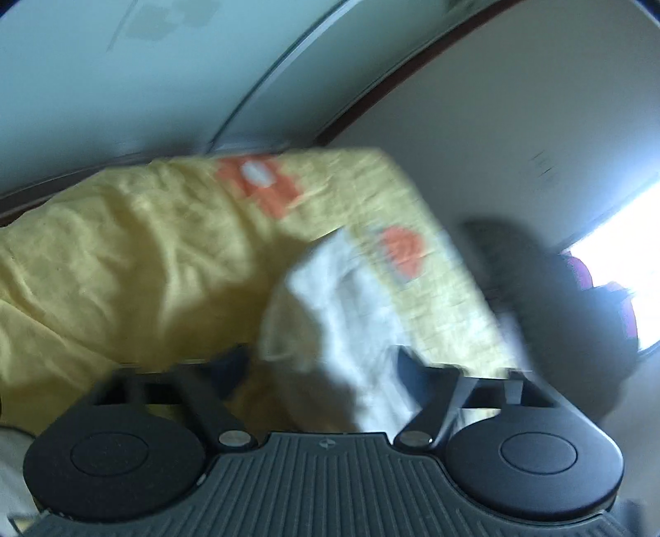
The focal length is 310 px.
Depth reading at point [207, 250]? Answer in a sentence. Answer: It's about 191 mm away.
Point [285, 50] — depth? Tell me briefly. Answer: Roughly 612 mm.
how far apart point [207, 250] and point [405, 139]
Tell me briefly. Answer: approx 1451 mm
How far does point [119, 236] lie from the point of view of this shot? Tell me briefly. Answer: Somewhere near 149 mm.
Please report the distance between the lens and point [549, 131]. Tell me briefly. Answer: About 1078 mm.
